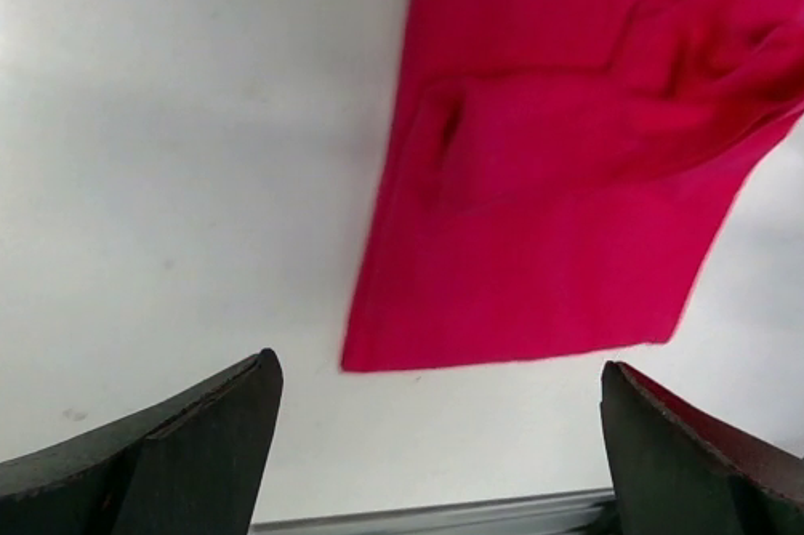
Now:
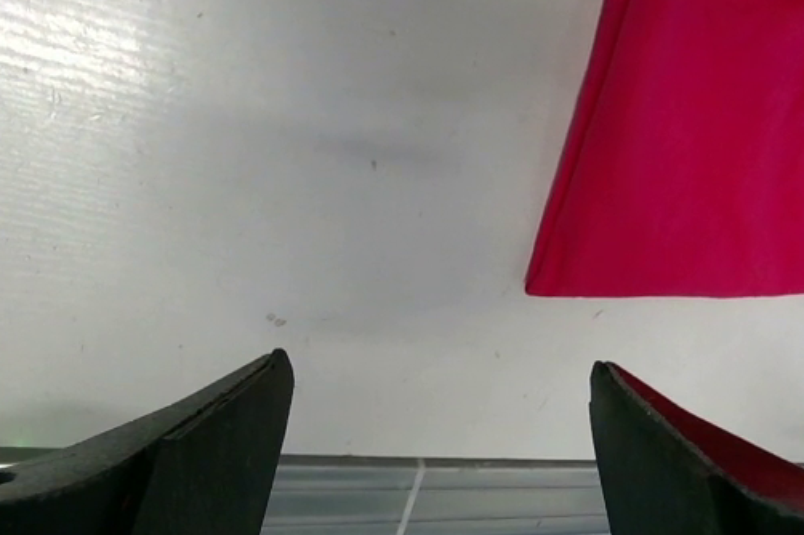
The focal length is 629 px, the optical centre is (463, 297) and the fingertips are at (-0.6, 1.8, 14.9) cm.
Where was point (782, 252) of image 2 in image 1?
[587, 318]
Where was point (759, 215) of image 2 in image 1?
[560, 289]
